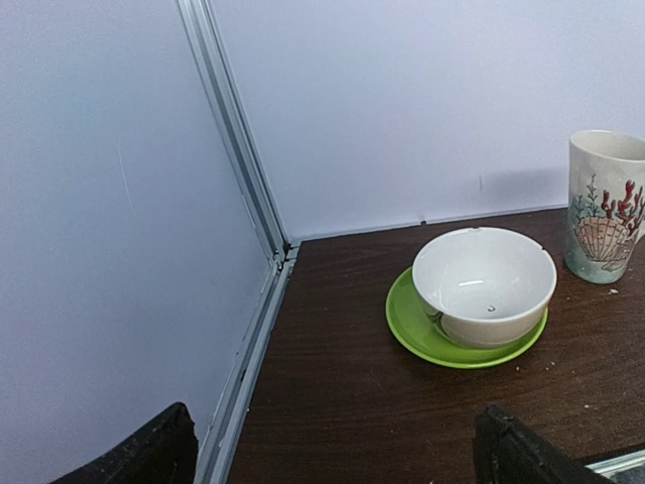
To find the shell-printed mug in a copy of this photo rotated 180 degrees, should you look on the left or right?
left
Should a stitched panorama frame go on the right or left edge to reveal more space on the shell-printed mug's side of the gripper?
right
